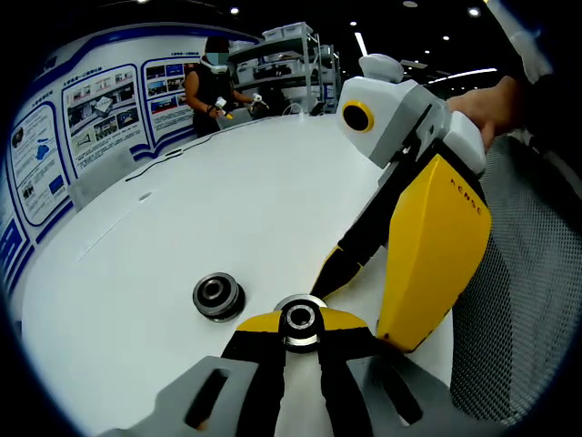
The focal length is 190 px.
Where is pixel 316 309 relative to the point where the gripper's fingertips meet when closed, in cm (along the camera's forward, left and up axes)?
(0.9, -1.0, -0.1)

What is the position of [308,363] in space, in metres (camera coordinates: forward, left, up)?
(0.107, -0.009, -0.097)

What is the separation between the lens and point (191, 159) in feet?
1.946

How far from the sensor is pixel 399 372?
4.5cm

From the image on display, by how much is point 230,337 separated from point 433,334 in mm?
161

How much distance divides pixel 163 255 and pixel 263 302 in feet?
0.517

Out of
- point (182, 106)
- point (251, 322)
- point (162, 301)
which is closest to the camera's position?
point (251, 322)

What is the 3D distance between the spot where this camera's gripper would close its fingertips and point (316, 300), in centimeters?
1.9

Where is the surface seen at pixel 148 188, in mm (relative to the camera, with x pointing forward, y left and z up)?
(426, 422, 98)

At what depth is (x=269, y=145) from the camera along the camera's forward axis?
1.916 ft

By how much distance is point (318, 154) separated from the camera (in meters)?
0.459

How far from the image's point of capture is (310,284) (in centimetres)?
16.4

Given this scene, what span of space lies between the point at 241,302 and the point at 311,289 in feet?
0.200

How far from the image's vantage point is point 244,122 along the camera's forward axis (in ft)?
4.711

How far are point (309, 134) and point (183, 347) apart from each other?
73.8 cm

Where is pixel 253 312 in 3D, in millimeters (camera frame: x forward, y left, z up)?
(144, 35, -74)

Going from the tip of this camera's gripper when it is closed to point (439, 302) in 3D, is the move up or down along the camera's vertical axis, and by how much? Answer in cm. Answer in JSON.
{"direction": "up", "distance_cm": 3.0}

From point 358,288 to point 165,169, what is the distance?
27.52 inches

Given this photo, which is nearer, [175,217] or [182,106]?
[175,217]

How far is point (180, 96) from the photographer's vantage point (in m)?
1.718

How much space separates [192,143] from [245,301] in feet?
3.579

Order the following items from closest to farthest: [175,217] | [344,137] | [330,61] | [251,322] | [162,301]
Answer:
[251,322], [162,301], [175,217], [344,137], [330,61]

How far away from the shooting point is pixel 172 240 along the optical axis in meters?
0.228

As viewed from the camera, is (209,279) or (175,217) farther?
(175,217)

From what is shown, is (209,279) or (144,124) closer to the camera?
(209,279)

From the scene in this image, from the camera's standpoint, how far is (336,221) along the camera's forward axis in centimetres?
23.3

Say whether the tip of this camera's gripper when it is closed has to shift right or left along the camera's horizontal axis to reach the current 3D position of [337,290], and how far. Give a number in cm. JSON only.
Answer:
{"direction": "right", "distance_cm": 3.2}
